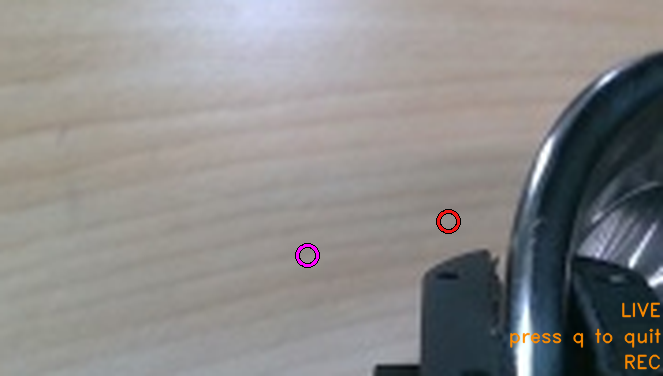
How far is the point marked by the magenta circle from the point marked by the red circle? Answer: approx. 3cm
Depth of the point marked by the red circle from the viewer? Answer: approx. 17cm
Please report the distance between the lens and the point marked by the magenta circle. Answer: approx. 16cm
